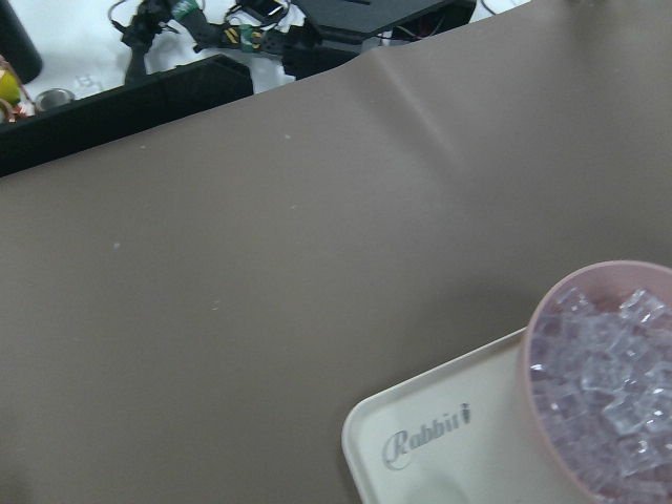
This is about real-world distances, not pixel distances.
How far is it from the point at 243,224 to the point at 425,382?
0.786ft

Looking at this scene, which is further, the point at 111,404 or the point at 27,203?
the point at 27,203

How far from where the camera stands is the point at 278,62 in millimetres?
711

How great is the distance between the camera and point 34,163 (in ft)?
1.719

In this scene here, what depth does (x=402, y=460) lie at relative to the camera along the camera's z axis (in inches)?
16.16

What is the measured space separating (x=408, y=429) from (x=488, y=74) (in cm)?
45.6

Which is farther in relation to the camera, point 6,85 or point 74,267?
point 6,85

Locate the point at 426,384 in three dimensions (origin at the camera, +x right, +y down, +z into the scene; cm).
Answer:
(8.1, 11.7, 43.9)

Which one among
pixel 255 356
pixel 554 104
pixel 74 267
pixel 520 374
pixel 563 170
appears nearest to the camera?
pixel 520 374

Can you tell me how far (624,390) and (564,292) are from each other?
0.090 metres

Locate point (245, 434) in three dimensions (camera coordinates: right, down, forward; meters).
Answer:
(-0.077, 0.152, 0.414)

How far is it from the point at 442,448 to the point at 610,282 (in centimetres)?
20.3

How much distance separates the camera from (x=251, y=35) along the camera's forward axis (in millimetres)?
710

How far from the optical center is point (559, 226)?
1.735 ft

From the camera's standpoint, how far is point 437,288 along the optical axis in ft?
1.596

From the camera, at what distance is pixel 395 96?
0.600 meters

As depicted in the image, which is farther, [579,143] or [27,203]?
[579,143]

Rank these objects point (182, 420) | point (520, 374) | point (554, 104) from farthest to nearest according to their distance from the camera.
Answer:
point (554, 104)
point (182, 420)
point (520, 374)

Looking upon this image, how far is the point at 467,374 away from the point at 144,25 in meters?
0.634

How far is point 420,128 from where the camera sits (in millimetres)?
579

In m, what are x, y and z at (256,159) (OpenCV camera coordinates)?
(-0.089, -0.107, 0.545)

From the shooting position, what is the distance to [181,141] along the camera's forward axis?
0.550 metres

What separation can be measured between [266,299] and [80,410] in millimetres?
183
